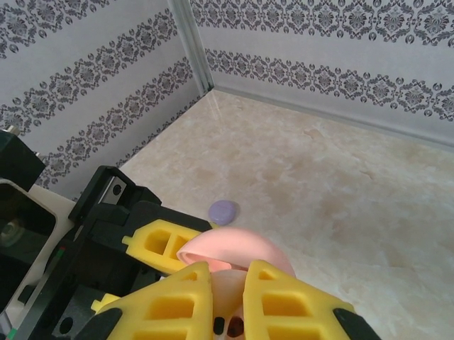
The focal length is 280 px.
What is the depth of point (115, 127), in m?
0.731
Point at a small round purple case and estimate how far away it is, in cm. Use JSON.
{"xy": [223, 210], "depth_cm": 51.3}
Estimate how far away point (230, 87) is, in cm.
85.2
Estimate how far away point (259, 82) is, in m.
0.757
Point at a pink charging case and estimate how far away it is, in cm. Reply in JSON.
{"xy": [225, 247], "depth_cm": 10.3}
